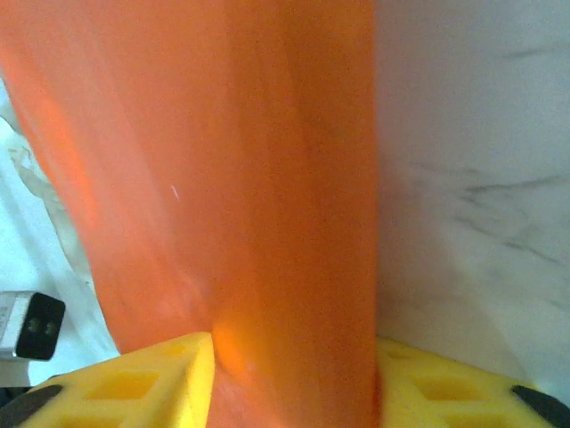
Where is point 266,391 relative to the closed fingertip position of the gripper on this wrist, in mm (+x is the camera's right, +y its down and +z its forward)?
(-6, 17, 12)

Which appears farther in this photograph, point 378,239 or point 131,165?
point 131,165

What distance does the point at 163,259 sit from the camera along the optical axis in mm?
124

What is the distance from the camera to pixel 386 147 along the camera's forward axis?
0.063 meters

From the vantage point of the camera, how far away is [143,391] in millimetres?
73

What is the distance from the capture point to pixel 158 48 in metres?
0.087

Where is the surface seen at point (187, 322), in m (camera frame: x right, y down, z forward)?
(-0.035, 0.037, 0.124)

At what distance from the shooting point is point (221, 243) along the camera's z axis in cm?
9.8

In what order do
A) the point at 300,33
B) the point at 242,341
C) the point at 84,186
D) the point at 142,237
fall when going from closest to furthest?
the point at 300,33 < the point at 242,341 < the point at 142,237 < the point at 84,186

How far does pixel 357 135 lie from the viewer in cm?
6.5

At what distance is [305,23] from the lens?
61 mm

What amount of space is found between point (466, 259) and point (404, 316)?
0.80 inches

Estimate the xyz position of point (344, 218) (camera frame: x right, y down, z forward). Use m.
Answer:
(0.012, 0.000, 0.072)

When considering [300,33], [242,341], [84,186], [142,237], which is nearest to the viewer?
[300,33]

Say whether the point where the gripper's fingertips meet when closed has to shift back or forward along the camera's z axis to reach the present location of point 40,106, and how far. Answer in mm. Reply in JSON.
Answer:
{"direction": "forward", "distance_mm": 61}

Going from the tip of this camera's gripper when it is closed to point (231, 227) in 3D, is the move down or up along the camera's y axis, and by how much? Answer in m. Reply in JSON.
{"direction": "up", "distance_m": 0.033}

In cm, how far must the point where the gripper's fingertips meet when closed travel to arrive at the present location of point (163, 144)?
6.7

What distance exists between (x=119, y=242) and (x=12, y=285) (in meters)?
0.614

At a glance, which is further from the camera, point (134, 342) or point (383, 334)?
point (134, 342)

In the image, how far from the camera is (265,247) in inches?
3.40

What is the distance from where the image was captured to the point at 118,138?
0.384ft

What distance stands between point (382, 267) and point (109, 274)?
0.138 metres

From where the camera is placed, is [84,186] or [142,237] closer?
[142,237]

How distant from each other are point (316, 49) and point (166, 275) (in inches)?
3.69

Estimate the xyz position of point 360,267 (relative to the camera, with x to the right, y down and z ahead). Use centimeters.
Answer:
(1.6, 1.1, 7.5)

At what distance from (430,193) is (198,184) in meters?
0.061

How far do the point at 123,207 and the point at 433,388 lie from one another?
4.59 inches
